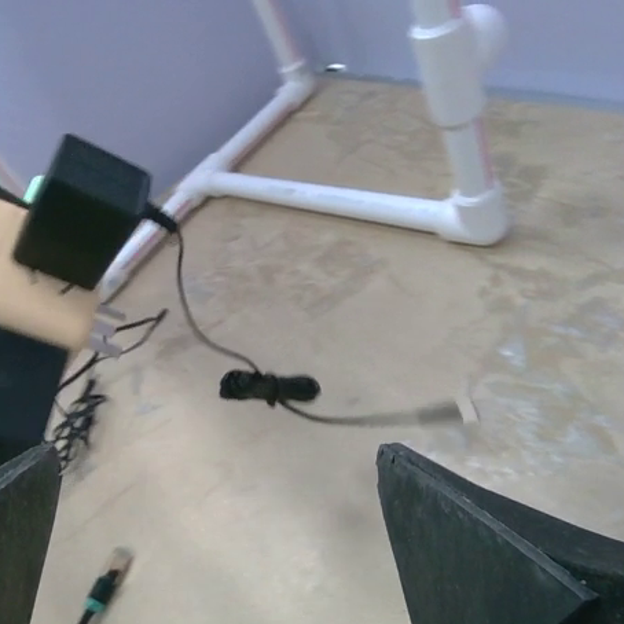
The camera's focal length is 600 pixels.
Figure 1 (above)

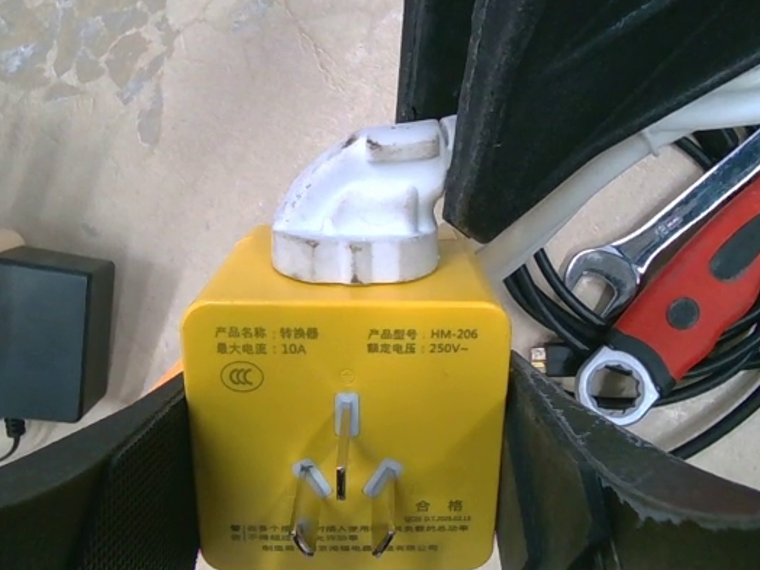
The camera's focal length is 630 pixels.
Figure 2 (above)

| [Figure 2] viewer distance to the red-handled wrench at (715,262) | 10.2 in |
